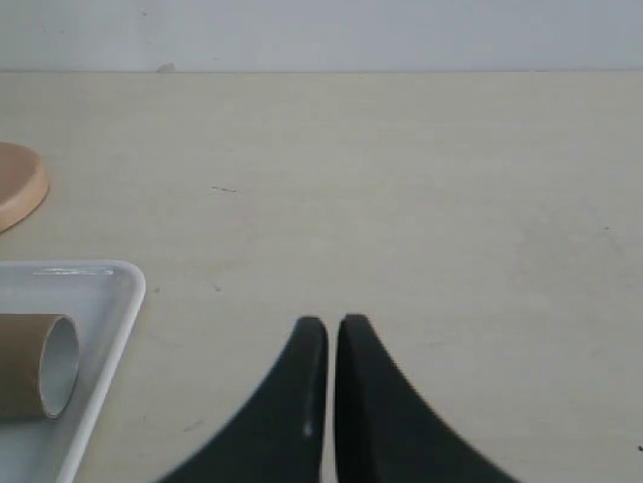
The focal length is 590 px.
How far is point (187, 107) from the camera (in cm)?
61.2
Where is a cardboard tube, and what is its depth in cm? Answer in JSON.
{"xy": [16, 360], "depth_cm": 28.5}
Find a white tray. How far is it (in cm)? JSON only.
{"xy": [16, 465], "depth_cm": 28.9}
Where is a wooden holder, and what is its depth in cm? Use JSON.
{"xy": [1, 182], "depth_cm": 45.9}
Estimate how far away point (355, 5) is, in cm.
62.9
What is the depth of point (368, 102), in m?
0.61
